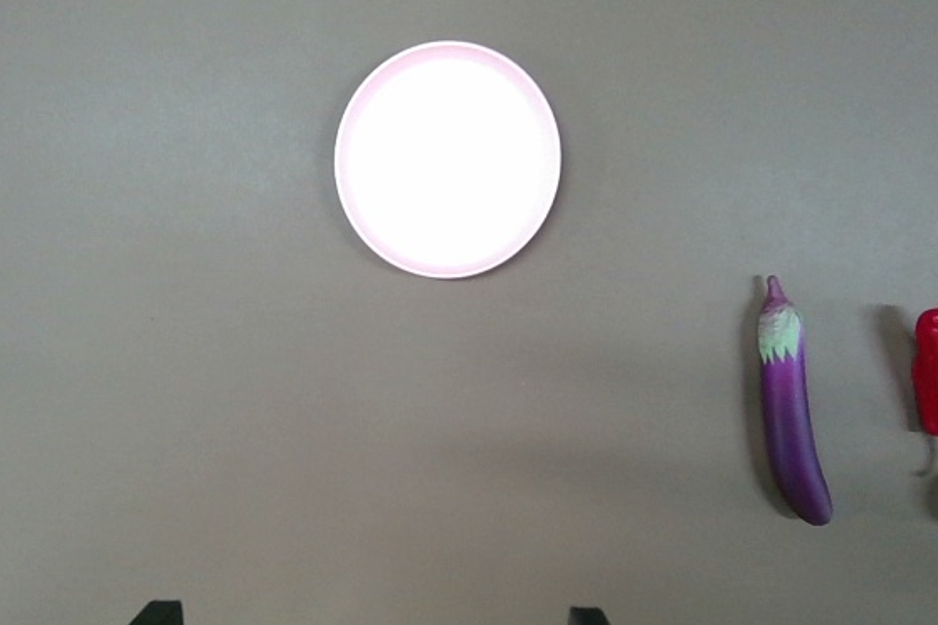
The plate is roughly 198 mm across.
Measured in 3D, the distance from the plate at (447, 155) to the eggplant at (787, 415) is 394 mm.
